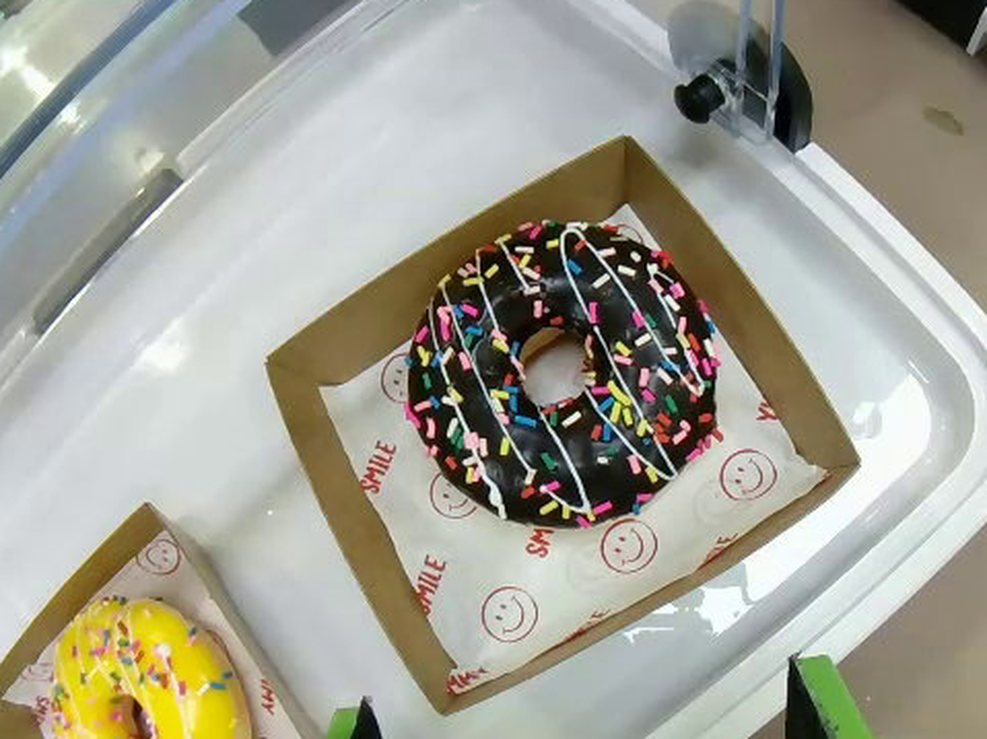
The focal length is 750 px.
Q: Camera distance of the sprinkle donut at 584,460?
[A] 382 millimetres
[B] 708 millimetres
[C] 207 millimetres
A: [C] 207 millimetres
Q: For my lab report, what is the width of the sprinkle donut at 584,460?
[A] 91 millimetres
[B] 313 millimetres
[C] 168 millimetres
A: [A] 91 millimetres
